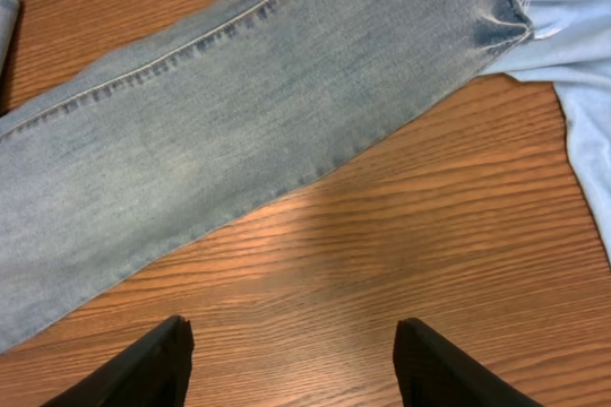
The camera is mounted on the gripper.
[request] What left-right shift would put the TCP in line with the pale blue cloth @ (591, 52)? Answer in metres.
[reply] 0.202 m right
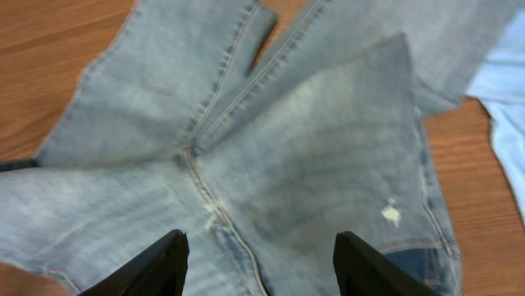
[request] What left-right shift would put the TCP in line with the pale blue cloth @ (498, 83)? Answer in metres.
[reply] 0.231 m right
